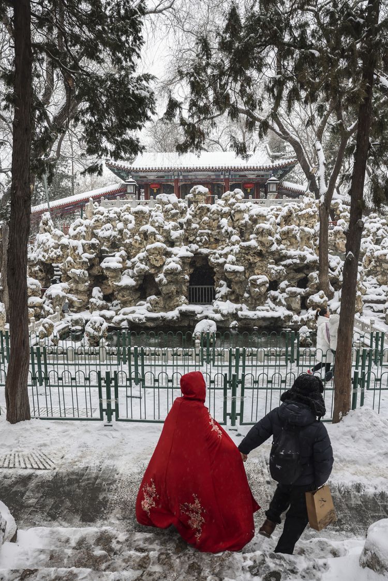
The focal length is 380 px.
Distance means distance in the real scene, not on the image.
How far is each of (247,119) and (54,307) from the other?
1109 cm

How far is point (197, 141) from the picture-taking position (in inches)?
260

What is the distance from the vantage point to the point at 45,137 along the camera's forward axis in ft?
23.1

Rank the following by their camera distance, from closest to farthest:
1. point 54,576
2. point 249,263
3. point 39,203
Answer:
point 54,576, point 249,263, point 39,203

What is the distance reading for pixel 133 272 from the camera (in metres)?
16.0

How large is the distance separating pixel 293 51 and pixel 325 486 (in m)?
6.02

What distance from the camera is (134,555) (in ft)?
9.84

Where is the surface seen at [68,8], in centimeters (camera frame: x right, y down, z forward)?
(-207, -463, 621)

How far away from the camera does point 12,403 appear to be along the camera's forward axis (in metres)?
5.80

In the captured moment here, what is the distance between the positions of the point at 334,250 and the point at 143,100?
14.2m

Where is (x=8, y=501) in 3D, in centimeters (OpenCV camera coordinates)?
(-201, 229, 410)

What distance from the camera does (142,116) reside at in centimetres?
687

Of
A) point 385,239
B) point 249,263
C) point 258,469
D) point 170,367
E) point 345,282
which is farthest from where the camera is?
point 385,239

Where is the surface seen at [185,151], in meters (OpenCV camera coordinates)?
(-0.14, -2.38, 6.45)

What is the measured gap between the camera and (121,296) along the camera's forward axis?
16.1 metres

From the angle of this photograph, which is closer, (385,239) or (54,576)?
(54,576)

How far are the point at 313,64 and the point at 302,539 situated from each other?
6.16 metres

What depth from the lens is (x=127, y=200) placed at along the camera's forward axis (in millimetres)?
17375

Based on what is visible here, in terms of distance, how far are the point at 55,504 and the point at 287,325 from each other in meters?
12.4

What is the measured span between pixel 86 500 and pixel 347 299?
446 cm

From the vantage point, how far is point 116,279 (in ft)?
52.4

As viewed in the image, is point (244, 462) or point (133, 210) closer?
point (244, 462)

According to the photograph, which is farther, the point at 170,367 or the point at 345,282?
the point at 170,367
